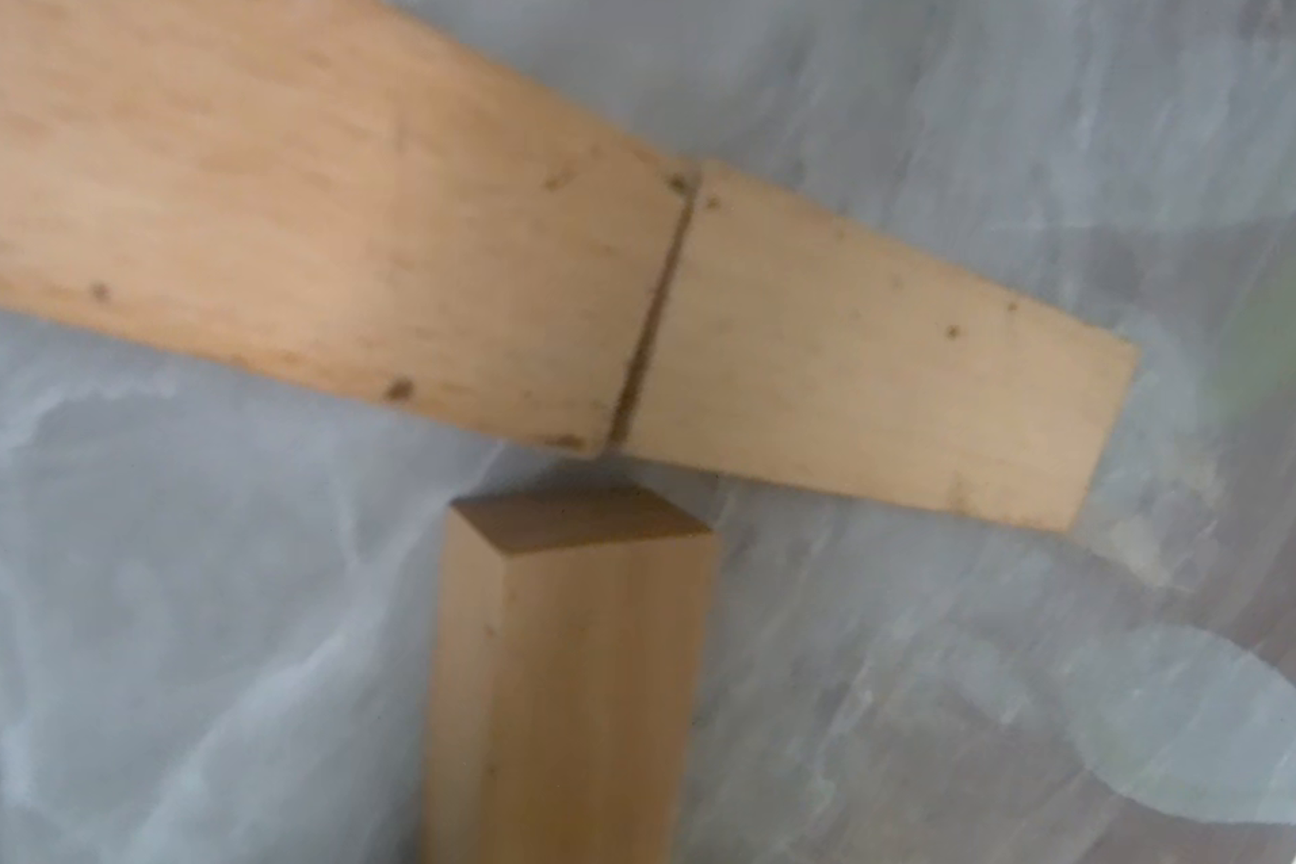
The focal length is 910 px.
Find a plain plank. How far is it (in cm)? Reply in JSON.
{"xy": [577, 581], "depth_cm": 8.3}
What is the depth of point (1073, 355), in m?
0.109
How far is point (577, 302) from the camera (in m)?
0.072
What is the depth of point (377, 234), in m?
0.063
